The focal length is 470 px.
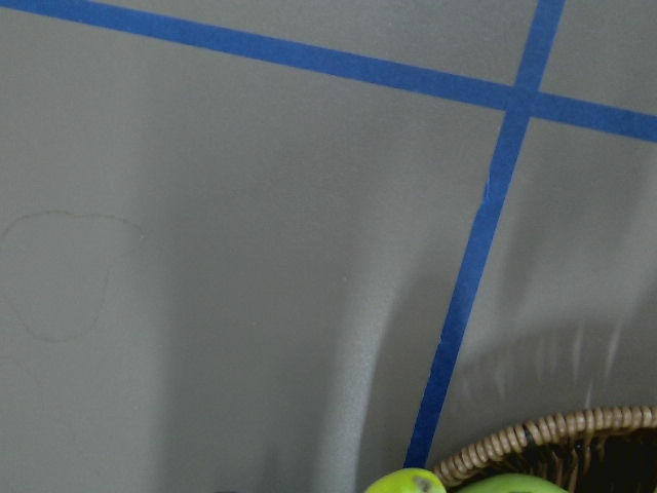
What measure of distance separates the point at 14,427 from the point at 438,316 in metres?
0.237

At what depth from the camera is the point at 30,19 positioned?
0.707 ft

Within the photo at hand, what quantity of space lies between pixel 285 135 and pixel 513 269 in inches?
4.55

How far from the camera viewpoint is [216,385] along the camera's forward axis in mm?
236

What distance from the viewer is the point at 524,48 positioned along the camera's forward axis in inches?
7.46

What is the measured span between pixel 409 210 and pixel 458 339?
0.063 m

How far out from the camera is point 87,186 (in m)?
0.226

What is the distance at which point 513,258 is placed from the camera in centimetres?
20.5

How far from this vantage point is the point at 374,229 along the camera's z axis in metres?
0.211

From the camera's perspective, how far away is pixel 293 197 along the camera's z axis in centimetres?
21.4

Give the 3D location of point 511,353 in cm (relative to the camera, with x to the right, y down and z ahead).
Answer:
(8.2, 4.9, 21.2)

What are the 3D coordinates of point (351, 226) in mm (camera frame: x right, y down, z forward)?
(10, -8, 212)

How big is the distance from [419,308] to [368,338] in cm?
2.8

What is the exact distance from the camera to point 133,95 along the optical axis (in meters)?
0.215

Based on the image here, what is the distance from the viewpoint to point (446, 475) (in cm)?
18.3

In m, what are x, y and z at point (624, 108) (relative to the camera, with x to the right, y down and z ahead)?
(0.118, -0.054, 0.188)

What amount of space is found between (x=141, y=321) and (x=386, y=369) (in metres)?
0.123

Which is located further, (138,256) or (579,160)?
(138,256)

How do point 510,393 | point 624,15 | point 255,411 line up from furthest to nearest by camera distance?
point 255,411
point 510,393
point 624,15

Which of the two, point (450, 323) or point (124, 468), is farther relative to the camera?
point (124, 468)

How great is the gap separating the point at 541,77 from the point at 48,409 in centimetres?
29.0

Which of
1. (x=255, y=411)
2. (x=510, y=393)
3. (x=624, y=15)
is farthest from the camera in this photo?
(x=255, y=411)
